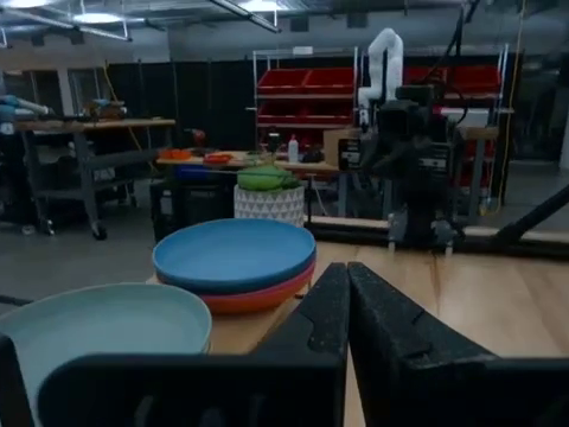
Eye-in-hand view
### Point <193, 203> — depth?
About 124.6 inches.

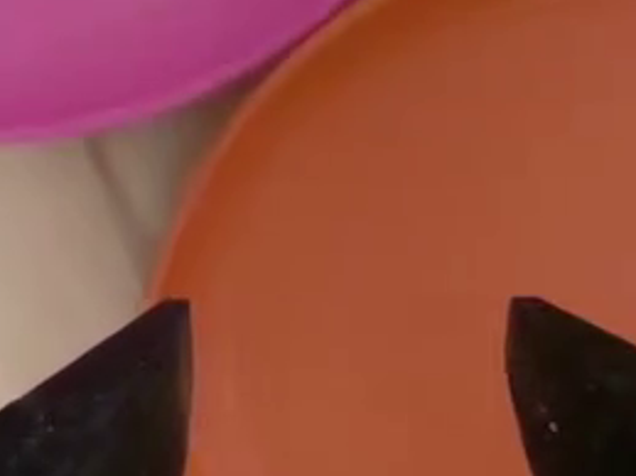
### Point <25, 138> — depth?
About 5.2 inches.

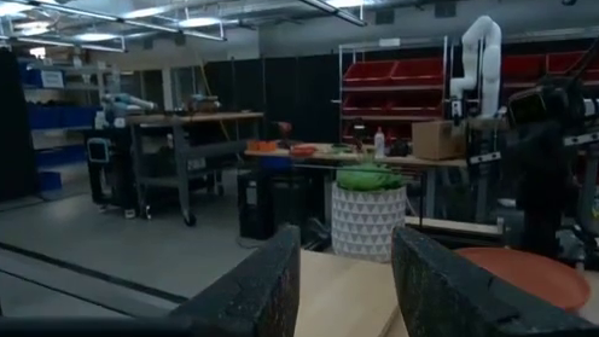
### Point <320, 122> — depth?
About 171.5 inches.

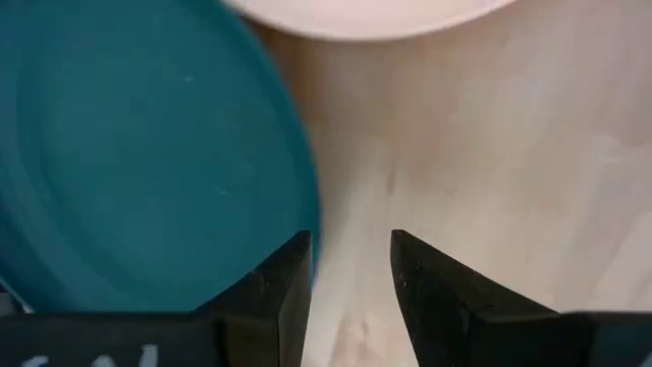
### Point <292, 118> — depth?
About 4.8 inches.

